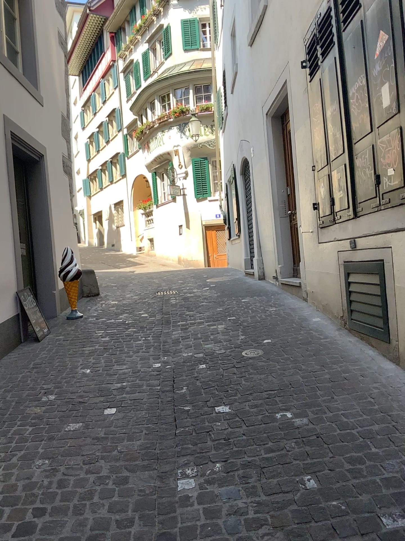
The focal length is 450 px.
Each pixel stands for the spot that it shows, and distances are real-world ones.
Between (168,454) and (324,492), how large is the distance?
0.86 metres

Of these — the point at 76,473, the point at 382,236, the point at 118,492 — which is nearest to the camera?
the point at 118,492

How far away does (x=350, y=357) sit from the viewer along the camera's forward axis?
11.8 feet

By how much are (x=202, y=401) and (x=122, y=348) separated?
60.7 inches

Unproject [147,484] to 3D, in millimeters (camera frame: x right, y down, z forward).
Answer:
(-273, 1054, 2215)

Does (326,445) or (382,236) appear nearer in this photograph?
(326,445)

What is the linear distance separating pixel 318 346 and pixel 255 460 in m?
1.81

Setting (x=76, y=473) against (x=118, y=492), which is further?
(x=76, y=473)

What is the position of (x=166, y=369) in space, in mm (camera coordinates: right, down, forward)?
(-306, 840, 3760)

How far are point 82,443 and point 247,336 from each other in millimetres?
2220

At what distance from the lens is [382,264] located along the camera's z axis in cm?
339

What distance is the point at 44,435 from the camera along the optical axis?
9.07 feet

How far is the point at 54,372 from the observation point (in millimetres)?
3861

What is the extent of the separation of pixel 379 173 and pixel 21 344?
12.4ft

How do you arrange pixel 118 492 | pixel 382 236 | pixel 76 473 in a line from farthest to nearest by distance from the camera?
pixel 382 236 > pixel 76 473 > pixel 118 492

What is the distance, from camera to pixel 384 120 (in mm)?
3184

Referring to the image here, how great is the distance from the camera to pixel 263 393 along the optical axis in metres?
3.12

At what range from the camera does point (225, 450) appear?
2457mm

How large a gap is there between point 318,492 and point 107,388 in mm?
1892

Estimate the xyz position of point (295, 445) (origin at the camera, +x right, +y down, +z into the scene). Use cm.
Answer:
(49, 94, 241)

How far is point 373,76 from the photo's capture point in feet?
10.6

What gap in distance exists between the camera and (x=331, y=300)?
472 centimetres
